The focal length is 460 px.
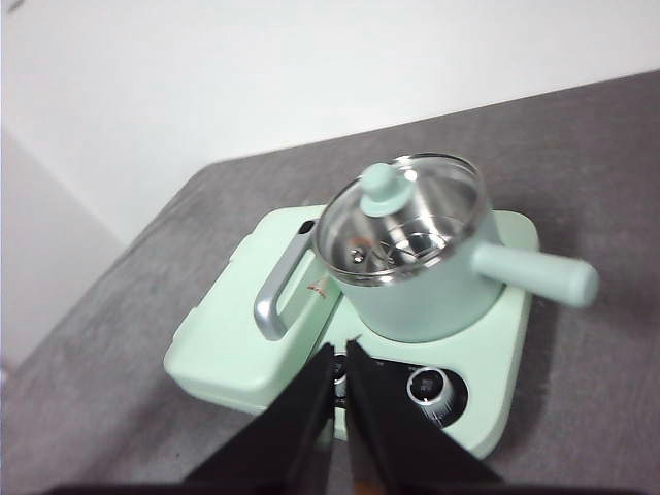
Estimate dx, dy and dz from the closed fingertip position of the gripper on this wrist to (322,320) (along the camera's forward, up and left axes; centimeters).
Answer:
(34.5, -4.5, 1.7)

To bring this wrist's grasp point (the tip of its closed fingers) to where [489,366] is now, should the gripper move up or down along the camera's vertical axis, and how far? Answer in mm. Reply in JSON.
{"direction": "down", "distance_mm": 64}

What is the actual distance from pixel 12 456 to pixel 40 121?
1.009 m

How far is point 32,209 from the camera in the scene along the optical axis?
4.709 feet

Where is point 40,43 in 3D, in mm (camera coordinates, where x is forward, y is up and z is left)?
(1073, 468, 687)

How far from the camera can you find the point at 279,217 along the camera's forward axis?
0.608 metres

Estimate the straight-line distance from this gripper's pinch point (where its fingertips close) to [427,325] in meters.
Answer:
0.279

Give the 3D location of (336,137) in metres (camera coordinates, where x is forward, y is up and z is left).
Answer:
(0.928, 0.217, 0.003)

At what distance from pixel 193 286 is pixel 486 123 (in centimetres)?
53.0

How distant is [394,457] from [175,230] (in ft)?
3.090

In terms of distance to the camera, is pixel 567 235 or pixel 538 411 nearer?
pixel 538 411

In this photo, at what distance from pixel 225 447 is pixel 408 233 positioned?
388 mm

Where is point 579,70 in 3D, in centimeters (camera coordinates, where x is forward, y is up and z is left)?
(65.2, 24.5, -33.6)

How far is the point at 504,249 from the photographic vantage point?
0.354 metres

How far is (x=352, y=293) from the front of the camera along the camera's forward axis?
0.397 m

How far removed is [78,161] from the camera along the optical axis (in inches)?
54.81

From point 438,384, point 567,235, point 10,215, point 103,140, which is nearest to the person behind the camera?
point 438,384

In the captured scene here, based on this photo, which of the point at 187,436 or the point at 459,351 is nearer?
the point at 459,351

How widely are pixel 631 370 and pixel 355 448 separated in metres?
0.353

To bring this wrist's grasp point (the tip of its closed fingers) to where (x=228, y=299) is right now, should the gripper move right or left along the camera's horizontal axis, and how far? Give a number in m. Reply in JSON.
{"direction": "left", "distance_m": 0.125}

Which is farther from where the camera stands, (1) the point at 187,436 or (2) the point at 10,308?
(2) the point at 10,308

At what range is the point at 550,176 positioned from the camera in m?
0.566

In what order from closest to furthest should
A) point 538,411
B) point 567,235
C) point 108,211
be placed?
point 538,411 < point 567,235 < point 108,211

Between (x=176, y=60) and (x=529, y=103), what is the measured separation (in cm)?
68.4

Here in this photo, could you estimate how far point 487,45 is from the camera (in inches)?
26.73

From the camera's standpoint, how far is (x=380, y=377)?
0.100 meters

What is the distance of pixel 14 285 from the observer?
140.1 cm
